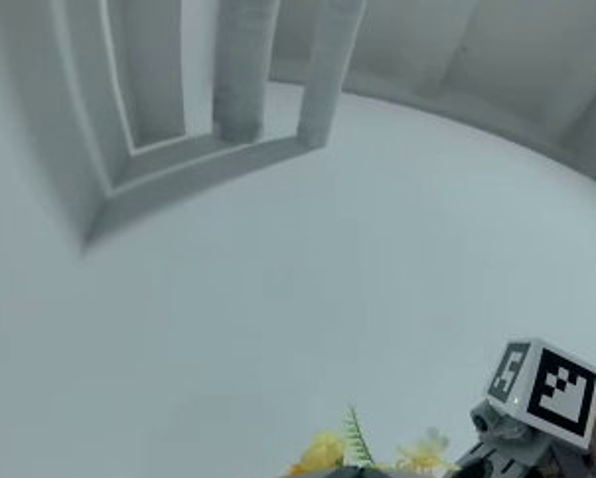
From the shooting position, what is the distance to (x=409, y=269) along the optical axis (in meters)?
0.630

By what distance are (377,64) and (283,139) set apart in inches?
62.12

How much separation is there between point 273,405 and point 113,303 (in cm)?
33.9

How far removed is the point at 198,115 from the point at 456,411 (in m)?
1.096

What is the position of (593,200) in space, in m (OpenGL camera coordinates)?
(1.655, 0.353, -1.270)

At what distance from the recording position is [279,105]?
1119 mm

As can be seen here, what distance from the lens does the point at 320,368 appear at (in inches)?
17.78

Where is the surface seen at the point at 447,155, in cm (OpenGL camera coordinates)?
(55.4, 35.0, -108.9)

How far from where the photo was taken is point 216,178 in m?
0.771

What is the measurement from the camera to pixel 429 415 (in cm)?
40.2

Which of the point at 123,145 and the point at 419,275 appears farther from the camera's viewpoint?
the point at 123,145

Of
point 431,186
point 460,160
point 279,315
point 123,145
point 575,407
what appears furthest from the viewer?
point 460,160

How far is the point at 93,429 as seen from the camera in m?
0.352

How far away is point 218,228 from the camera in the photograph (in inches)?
25.63

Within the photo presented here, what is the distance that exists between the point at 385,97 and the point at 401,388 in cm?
184.0

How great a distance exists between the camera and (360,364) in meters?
0.462

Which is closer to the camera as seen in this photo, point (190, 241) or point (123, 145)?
point (190, 241)

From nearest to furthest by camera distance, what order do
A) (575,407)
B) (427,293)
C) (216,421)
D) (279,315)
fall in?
(575,407) < (216,421) < (279,315) < (427,293)

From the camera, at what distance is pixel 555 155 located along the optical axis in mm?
2107

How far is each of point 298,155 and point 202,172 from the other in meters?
0.272

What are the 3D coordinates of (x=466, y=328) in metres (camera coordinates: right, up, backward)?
(0.350, -0.174, -0.534)

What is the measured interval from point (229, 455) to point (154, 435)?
11.5 centimetres

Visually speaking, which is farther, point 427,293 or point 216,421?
point 427,293
